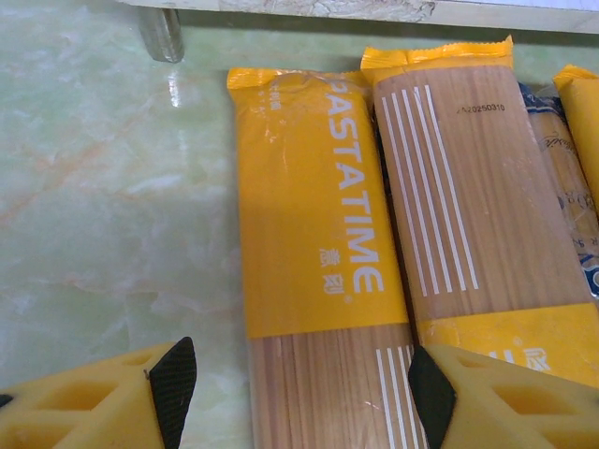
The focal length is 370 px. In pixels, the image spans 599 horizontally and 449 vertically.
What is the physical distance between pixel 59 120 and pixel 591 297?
0.29 m

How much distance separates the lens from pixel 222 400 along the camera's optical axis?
0.18 meters

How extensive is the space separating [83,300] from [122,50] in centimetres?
15.5

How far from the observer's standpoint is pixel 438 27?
0.926 ft

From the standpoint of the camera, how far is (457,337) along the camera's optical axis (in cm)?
15.6

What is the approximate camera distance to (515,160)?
0.602ft

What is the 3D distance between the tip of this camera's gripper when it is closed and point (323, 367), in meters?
0.07

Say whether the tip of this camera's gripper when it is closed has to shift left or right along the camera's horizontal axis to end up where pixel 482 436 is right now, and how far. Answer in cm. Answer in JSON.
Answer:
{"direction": "right", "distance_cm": 2.9}

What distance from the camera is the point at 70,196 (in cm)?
19.5

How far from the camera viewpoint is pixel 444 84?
0.20 m

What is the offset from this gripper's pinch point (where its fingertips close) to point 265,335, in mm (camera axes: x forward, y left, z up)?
(74, 17, -21)

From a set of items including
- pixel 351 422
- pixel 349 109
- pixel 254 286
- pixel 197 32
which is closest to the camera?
pixel 351 422

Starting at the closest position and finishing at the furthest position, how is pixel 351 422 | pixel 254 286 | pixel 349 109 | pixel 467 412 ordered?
pixel 467 412 → pixel 351 422 → pixel 254 286 → pixel 349 109

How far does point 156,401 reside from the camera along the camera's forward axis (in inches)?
2.80

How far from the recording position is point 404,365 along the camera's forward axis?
0.17 m

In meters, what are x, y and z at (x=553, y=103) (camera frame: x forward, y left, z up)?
(0.225, -0.157, 0.075)

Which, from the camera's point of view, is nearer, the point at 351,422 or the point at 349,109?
the point at 351,422

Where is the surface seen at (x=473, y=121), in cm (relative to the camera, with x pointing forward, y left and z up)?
(18.9, -9.0, 5.3)

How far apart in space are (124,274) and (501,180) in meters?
0.19

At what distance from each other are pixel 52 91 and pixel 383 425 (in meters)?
0.25

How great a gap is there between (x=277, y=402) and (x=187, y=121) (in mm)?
163

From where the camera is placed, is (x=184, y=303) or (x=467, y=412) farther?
(x=184, y=303)

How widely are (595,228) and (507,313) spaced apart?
0.09 meters

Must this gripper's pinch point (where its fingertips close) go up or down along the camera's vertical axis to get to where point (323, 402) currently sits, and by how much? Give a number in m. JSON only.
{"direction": "down", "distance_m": 0.047}

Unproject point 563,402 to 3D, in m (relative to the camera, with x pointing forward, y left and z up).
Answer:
(0.062, -0.045, -0.031)

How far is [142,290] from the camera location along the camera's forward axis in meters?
0.19

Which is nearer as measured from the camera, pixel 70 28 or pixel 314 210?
pixel 314 210
